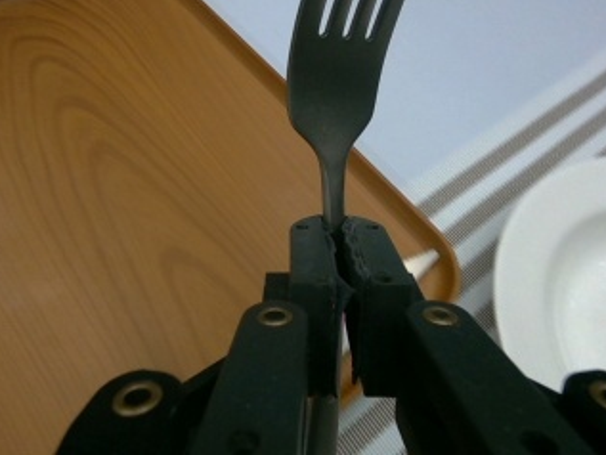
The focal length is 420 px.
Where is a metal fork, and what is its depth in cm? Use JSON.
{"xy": [335, 56], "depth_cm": 10.2}
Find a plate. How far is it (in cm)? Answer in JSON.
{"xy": [599, 266], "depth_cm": 23.4}
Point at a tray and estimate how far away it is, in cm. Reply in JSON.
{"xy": [108, 178], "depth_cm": 24.4}
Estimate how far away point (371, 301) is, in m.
0.076
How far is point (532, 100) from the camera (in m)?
0.305
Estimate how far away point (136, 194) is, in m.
0.241
